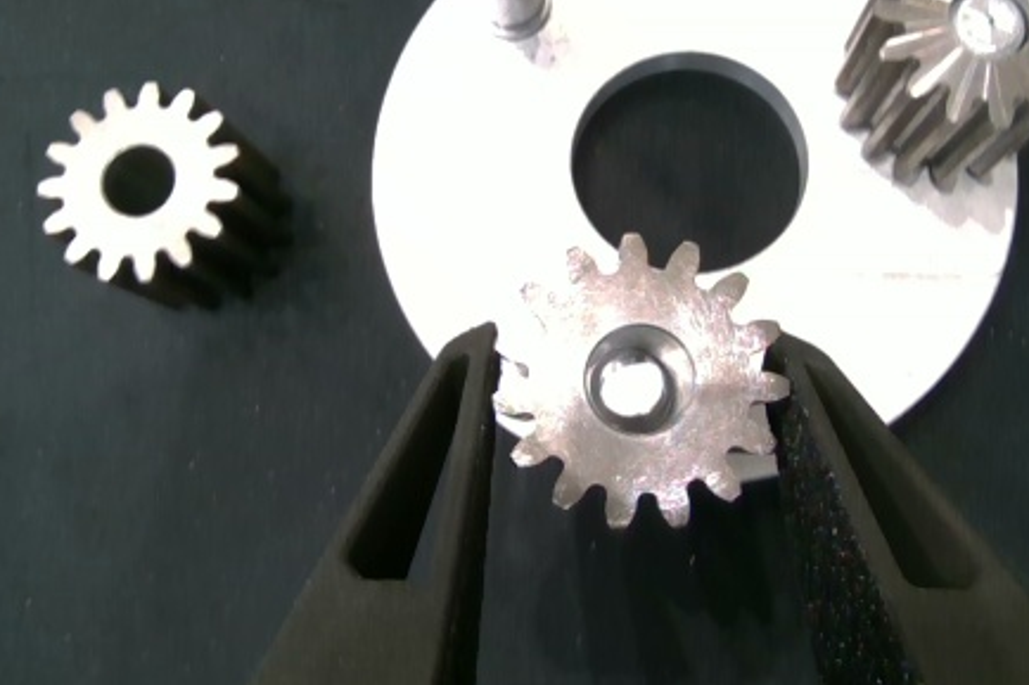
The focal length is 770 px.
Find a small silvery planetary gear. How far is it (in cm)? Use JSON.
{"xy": [643, 389], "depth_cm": 11.7}
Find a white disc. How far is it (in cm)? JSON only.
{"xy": [876, 280], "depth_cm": 16.1}
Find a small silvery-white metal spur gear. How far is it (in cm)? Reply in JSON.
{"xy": [963, 77], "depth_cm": 13.7}
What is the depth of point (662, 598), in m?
0.161
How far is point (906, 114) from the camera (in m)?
0.147
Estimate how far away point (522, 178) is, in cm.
16.7
